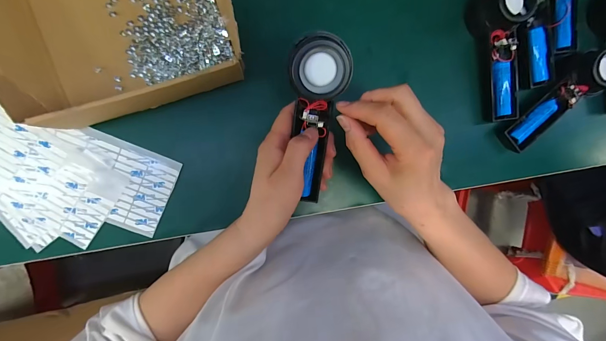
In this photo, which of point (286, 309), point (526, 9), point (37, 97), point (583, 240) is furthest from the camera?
point (583, 240)

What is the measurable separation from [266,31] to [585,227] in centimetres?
71.8

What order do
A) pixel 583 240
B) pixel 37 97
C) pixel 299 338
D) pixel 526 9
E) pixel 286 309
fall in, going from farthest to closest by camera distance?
pixel 583 240 → pixel 526 9 → pixel 37 97 → pixel 286 309 → pixel 299 338

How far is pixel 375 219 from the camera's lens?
37.5 cm

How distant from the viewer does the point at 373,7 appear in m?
0.37

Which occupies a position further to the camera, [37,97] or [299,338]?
[37,97]

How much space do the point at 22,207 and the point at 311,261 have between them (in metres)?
0.32

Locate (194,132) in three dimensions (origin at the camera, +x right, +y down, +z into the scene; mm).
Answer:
(-125, -44, 341)

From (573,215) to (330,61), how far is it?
67.8 centimetres

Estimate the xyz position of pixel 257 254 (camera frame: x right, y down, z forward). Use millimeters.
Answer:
(-49, 89, 313)

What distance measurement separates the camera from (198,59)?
33.2 centimetres

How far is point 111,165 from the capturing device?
1.093 ft

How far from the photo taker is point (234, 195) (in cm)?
35.3

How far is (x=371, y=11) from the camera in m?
0.37

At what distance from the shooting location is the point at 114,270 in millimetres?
1085

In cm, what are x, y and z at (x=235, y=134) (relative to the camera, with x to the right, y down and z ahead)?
(-8.0, -4.2, 34.8)

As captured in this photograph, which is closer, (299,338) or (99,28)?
(299,338)

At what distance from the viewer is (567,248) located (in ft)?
2.20

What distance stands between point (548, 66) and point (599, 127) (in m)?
0.14

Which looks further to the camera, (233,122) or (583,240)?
(583,240)

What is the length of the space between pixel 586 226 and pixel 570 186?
8.3 centimetres

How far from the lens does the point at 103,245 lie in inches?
13.34

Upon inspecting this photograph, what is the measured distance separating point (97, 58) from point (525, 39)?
51.5 centimetres
